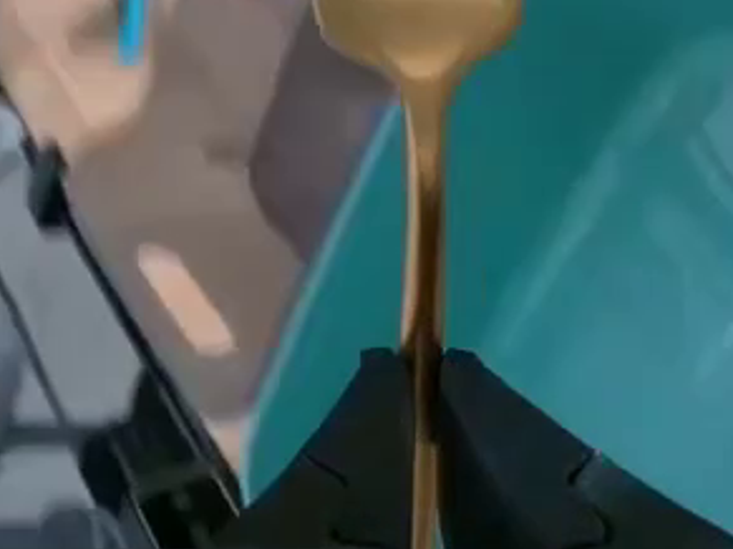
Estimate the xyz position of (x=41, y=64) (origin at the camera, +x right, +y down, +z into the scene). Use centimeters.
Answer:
(-21.3, -13.8, 52.7)

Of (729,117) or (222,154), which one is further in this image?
(222,154)

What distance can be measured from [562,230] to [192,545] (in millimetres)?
221

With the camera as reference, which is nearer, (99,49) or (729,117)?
(729,117)

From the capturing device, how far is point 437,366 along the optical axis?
10.1cm

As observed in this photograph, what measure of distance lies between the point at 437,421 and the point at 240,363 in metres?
0.298

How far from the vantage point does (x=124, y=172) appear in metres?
0.456

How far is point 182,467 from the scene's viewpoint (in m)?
0.396

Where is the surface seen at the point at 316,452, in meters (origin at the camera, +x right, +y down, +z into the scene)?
(-0.005, 0.016, 0.077)

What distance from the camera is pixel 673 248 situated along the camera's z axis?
9.01 inches

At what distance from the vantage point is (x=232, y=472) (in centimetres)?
40.2

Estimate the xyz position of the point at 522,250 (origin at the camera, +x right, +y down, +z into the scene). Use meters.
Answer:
(0.047, -0.007, 0.250)

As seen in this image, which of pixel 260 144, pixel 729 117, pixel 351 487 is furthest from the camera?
pixel 260 144

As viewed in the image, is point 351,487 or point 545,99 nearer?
point 351,487

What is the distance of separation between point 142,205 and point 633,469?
0.300 meters

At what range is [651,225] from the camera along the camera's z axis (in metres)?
0.233

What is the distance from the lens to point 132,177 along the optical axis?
452 millimetres

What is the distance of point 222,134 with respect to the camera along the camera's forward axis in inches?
15.13

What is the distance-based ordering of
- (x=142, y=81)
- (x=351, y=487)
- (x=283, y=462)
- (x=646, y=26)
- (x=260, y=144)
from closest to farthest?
(x=351, y=487)
(x=646, y=26)
(x=283, y=462)
(x=260, y=144)
(x=142, y=81)

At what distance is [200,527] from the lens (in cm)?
37.1

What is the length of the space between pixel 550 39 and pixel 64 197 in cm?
40.7

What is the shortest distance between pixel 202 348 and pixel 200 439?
0.154 feet

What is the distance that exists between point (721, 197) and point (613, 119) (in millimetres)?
35
